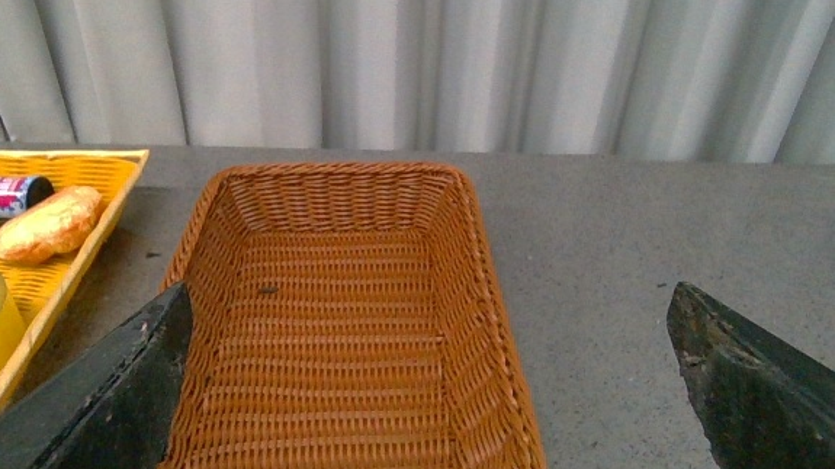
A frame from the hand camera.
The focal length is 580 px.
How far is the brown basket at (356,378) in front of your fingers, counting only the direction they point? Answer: 8.0 in
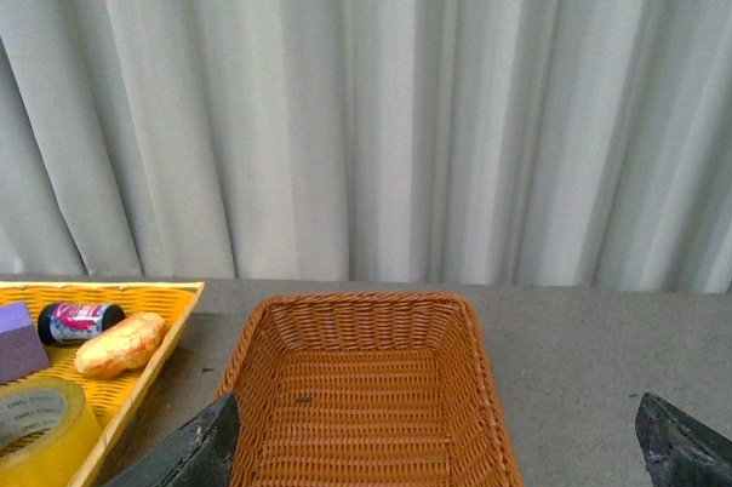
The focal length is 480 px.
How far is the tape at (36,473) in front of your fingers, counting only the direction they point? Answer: 6.9 in
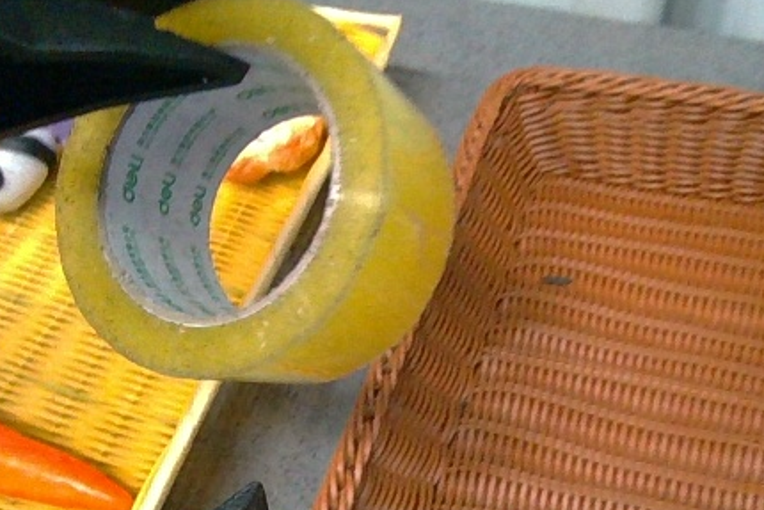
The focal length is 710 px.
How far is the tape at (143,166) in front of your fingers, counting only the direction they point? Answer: 5.5 in
